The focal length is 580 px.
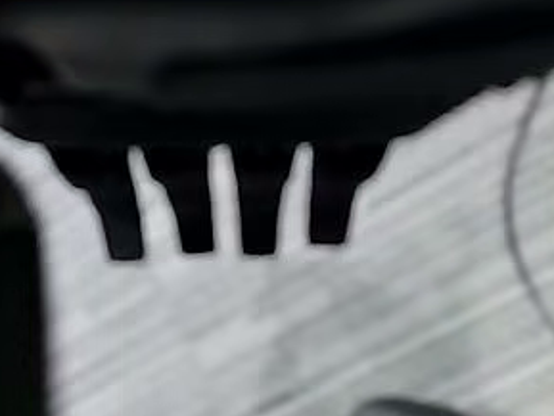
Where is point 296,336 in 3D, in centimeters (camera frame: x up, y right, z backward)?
(-14.2, 2.1, -62.7)

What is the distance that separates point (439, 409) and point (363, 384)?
9.4 cm

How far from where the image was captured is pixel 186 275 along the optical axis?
664 mm

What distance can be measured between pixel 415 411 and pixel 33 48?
54.0cm

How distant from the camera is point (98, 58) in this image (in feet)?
0.200

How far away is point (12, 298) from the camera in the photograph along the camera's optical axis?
7.5cm

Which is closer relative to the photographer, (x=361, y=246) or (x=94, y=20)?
(x=94, y=20)

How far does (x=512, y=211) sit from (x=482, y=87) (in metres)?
0.568

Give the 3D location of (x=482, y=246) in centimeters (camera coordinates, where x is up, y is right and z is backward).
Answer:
(-4.0, 20.9, -59.9)

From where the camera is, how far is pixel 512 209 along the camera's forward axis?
0.599 meters

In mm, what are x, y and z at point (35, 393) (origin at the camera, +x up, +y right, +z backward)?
(-28, -36, -83)

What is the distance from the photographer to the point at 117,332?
2.216ft

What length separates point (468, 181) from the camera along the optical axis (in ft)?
2.005

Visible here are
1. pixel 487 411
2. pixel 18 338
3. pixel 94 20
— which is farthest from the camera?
pixel 487 411

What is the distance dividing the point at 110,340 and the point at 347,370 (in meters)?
0.285

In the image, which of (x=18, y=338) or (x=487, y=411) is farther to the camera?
(x=487, y=411)

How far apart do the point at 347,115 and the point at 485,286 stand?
0.565 m

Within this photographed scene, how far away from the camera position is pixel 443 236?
60.8 centimetres

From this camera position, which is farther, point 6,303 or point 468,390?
point 468,390

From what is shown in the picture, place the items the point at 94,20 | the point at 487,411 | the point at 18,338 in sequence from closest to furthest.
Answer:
the point at 94,20 → the point at 18,338 → the point at 487,411

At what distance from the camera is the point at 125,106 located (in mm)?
73

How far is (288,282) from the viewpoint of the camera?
0.636m

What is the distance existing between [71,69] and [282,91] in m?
0.023
